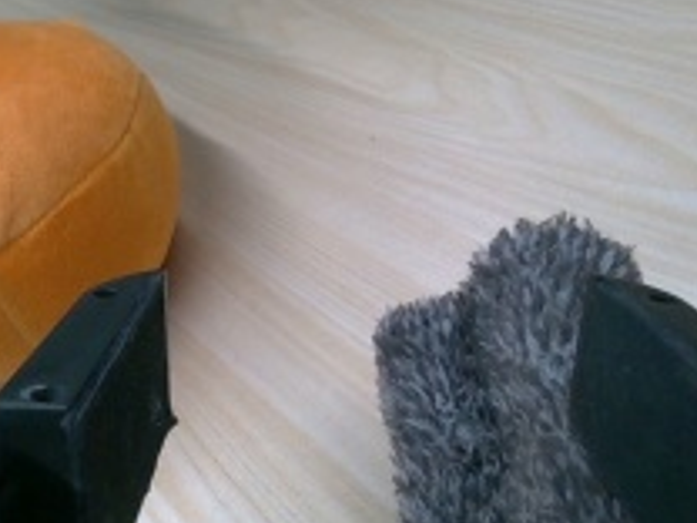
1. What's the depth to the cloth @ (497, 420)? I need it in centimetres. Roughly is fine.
15cm.
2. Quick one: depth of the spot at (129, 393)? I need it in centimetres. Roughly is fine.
8cm.
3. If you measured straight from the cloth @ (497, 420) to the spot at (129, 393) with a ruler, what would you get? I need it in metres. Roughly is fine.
0.09m.
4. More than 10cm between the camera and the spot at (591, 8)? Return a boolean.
True
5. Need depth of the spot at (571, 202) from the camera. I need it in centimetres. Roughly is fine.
23cm.
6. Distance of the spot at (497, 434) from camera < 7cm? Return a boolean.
False
